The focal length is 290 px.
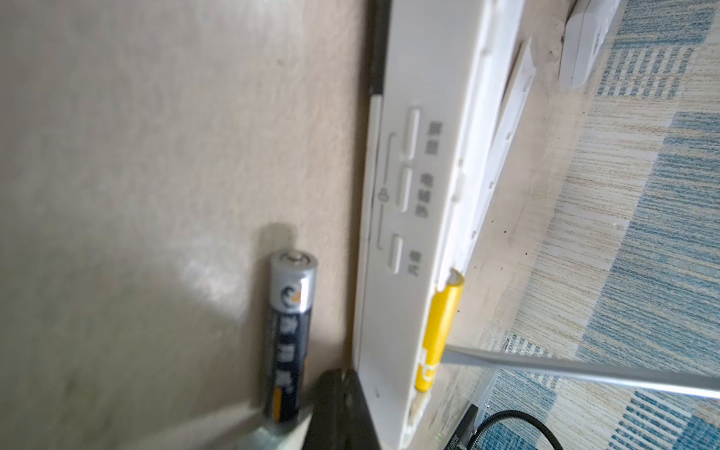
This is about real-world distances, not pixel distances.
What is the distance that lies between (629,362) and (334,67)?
0.682m

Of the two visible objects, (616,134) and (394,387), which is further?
(616,134)

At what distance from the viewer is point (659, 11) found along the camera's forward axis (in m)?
0.456

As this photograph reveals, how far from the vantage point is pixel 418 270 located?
0.229 feet

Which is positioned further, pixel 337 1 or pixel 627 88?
pixel 627 88

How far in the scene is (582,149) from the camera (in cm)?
51.9

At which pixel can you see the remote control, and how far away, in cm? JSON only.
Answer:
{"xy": [426, 86], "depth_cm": 5.6}

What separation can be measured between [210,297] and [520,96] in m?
0.175

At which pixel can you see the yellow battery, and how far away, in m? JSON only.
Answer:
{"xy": [441, 330], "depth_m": 0.081}

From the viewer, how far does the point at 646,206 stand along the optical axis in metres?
0.483

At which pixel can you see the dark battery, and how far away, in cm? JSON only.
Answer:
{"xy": [288, 330], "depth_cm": 6.0}

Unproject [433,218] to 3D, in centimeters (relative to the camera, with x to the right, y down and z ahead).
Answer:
(1.6, -0.1, 6.4)

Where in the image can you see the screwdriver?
(612, 377)

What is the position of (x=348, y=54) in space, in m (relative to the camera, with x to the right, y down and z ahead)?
(-0.003, -0.034, 0.061)

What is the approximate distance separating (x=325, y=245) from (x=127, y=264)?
1.66 inches

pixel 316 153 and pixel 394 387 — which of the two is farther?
pixel 394 387

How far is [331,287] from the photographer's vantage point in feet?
0.268

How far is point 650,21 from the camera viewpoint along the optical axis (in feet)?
1.511

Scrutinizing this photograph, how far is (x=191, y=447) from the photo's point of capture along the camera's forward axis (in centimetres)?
6.0

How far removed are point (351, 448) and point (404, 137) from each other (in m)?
0.064

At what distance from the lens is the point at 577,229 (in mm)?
534
